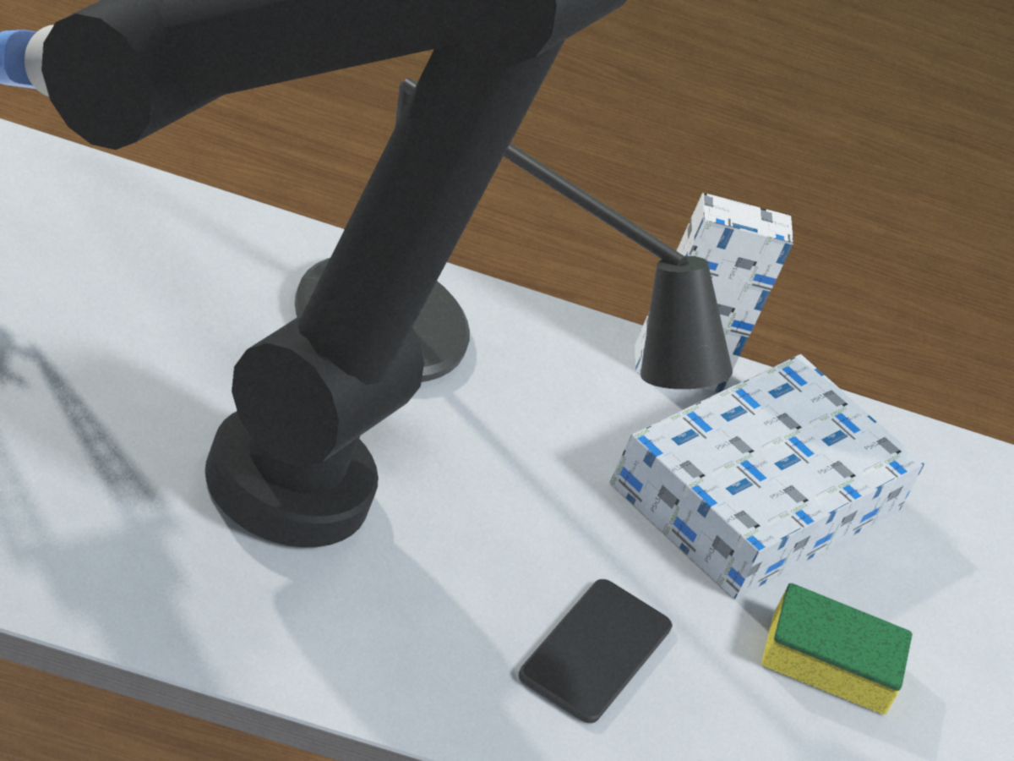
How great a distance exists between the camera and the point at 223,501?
2654mm

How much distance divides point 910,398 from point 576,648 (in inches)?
70.20

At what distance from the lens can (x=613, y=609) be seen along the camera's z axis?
2.71m

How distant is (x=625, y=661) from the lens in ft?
8.75

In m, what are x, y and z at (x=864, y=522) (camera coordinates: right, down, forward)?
(0.303, 0.121, 2.877)

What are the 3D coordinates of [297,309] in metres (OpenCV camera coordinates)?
(-0.177, -0.060, 2.859)

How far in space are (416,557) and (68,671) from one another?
0.32 metres

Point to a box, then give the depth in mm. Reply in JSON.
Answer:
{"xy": [765, 474], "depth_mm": 2811}

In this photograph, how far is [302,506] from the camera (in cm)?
264.2

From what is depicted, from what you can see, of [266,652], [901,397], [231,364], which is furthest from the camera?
[901,397]

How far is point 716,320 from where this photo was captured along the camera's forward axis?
2625 millimetres

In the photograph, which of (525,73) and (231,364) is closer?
(525,73)

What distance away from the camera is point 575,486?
2.81 metres

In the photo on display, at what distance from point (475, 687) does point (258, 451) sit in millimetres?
252

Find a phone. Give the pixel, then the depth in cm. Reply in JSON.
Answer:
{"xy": [595, 650], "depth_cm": 266.5}

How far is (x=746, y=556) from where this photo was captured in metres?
2.75

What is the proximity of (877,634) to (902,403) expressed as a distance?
1640mm

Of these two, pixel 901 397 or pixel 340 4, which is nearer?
pixel 340 4

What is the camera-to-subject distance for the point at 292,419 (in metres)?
2.59
